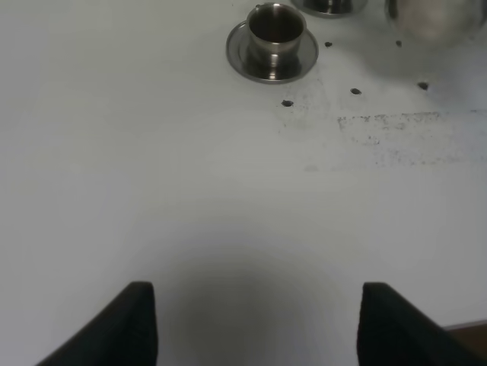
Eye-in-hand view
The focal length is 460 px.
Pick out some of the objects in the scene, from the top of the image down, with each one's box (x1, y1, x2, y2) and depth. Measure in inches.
1. metal cup: [247, 3, 307, 69], 18.0 in
2. metal saucer: [226, 21, 319, 84], 18.6 in

